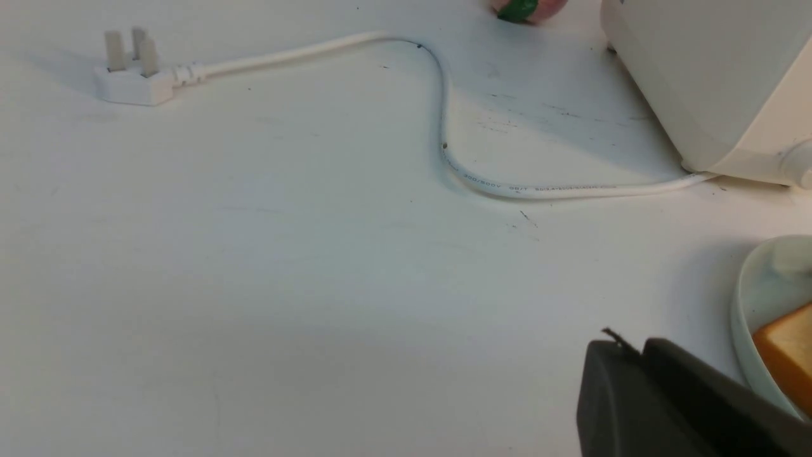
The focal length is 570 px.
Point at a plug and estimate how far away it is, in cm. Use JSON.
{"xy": [134, 83], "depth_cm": 29.5}
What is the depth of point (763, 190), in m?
0.389
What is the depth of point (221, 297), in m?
0.228
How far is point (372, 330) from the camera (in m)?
0.234
